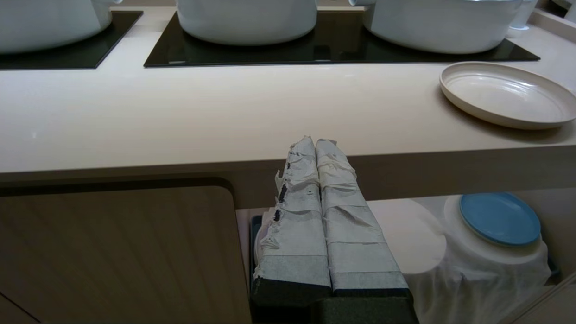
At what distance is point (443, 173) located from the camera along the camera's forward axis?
427mm

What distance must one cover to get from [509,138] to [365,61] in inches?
11.57

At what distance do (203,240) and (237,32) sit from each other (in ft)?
1.32

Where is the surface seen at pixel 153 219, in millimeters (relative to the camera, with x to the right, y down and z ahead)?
(-185, 79, 416)

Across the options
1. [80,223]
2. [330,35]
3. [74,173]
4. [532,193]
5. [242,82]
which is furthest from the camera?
[532,193]

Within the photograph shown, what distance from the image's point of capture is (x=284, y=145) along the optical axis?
39.7cm

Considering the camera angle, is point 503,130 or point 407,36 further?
point 407,36

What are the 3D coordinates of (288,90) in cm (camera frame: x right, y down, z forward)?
(0.1, -11.9, 51.0)

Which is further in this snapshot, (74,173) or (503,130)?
(503,130)

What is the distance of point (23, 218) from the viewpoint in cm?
40.3

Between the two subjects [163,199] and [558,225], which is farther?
[558,225]

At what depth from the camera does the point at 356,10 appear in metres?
0.86

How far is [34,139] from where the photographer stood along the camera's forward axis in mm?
400

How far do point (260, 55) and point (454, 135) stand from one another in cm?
38.6

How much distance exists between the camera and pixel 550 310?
89.3cm

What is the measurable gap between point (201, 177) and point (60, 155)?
0.18 m

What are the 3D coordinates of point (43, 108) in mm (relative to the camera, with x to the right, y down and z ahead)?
(-367, -80, 458)

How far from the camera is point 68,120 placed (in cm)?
43.2

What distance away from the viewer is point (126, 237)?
0.44 meters

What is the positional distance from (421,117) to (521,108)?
0.17 meters

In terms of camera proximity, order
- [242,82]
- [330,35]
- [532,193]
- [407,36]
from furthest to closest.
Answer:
[532,193] > [330,35] > [407,36] > [242,82]

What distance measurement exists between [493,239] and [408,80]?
1.716 ft

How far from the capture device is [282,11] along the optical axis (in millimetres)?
590
